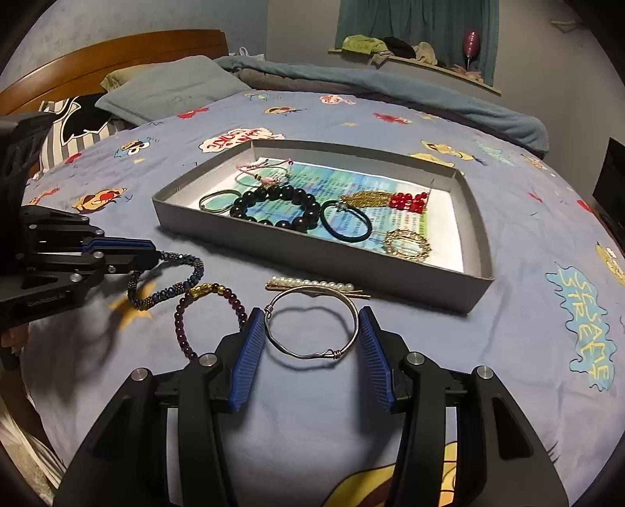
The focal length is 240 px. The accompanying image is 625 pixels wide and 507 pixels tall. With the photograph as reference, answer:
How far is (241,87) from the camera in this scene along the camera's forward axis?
0.95 meters

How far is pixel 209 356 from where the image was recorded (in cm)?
7.5

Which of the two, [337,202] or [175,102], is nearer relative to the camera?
[337,202]

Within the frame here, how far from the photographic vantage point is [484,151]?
1.567 feet

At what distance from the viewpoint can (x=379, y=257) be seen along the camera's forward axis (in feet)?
0.44

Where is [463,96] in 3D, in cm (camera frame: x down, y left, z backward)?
(-73.2, -70.9, -75.5)

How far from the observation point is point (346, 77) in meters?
0.89

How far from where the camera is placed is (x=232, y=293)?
0.497ft

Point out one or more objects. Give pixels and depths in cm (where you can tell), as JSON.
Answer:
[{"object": "silver wire bangle", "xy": [313, 322]}, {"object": "black bead bracelet", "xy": [279, 207]}, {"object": "dark red bead bracelet", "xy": [188, 324]}, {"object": "grey box lid tray", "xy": [478, 242], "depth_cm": 15.3}, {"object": "blue cartoon bedsheet", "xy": [527, 332]}, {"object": "pearl hair clip", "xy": [313, 285], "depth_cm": 14.9}]

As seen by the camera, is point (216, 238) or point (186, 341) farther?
point (216, 238)

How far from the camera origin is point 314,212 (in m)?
0.21

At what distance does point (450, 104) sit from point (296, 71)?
0.76 metres

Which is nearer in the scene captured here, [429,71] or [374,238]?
[374,238]

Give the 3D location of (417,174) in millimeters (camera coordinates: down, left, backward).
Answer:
(-100, -134, -265)

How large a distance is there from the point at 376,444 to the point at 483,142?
836mm

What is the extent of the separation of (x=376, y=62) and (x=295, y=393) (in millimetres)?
2349

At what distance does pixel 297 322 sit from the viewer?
5.41 inches
